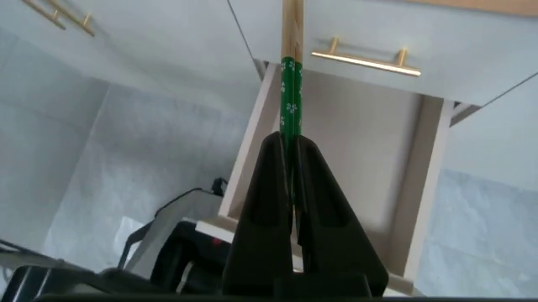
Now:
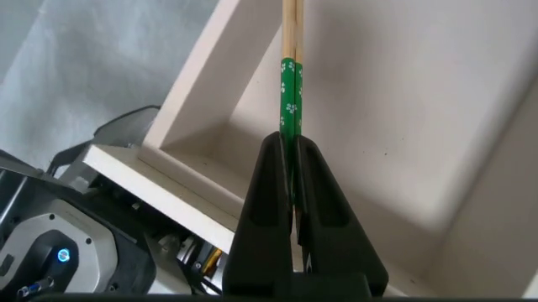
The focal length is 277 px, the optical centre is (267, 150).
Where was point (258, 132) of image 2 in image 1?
hidden
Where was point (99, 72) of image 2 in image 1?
[141, 168]
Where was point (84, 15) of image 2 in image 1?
[123, 129]
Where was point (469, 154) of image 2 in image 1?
[396, 184]
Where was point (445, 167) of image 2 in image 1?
[385, 194]
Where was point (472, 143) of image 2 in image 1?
[396, 177]
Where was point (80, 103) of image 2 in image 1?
[128, 195]
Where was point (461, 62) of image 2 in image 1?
[378, 133]
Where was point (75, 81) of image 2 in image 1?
[122, 179]
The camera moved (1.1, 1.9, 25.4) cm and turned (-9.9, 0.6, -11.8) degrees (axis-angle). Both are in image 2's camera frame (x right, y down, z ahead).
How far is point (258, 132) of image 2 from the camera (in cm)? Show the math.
Match in image 1: hidden, so can't triangulate
Estimated depth ≈ 37.7 cm
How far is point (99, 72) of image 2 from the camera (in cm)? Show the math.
Match in image 1: (141, 168)
Lens distortion: small
With the camera's turn undone = (141, 168) rotated by (9.9, -0.6, 11.8) degrees = (140, 93)
Disparity in x = 140 - 99 = 41 px
Pixels from centre = 140 - 267 = -127 px
Depth = (focal length * move right - pixels from centre * move ahead) / disparity = (277 * 1.1 - (-127) * 25.4) / 41 = (304.7 - (-3225.8)) / 41 = 3530.5 / 41 = 86.1 cm
